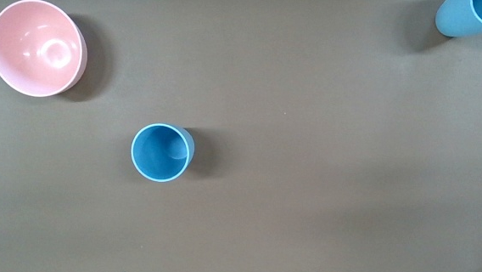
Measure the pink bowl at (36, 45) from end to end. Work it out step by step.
Real size: about 14.2 cm
Edges: (0, 12), (73, 85)
Size in the image = sqrt((73 - 0)^2 + (85 - 12)^2) = 103 px
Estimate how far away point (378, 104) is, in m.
0.530
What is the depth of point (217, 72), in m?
0.525
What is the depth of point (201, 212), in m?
0.564
